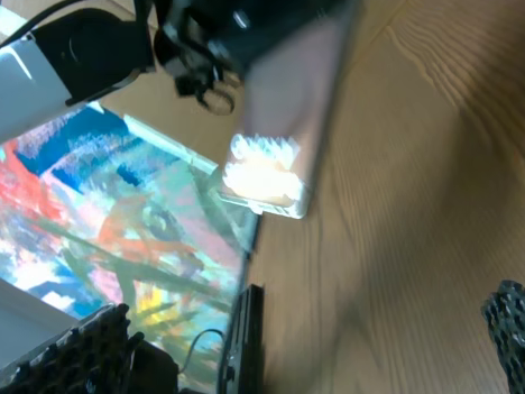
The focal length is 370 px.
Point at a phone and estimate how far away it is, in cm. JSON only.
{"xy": [292, 78], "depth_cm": 19.2}
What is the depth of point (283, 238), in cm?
61.2
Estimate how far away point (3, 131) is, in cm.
26.8
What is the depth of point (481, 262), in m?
0.278
